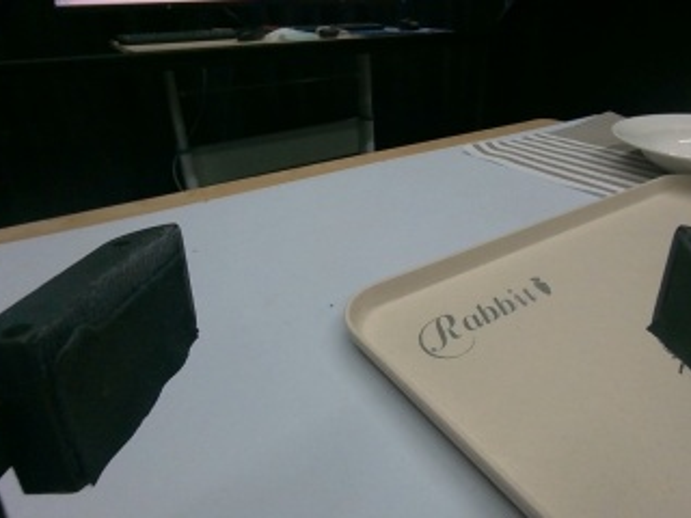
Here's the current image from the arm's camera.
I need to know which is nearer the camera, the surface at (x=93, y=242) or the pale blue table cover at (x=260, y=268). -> The pale blue table cover at (x=260, y=268).
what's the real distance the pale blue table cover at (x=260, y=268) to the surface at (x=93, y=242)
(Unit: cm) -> About 15.2 centimeters.
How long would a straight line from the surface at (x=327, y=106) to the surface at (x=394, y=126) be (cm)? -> About 26.4 centimeters.
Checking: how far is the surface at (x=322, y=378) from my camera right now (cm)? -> About 22.9 centimeters.
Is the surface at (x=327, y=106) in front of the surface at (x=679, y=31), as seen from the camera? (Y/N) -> N.
